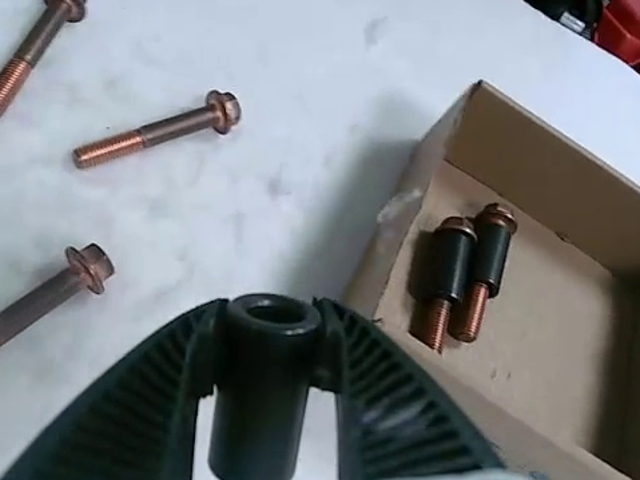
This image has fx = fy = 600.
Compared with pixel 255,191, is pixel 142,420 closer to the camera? Yes
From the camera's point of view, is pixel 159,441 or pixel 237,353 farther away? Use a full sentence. For pixel 237,353 versus pixel 159,441, the deeper object is pixel 237,353.
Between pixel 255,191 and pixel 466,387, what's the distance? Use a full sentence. A straight line from pixel 255,191 to pixel 466,387 would be 12.3 cm long.
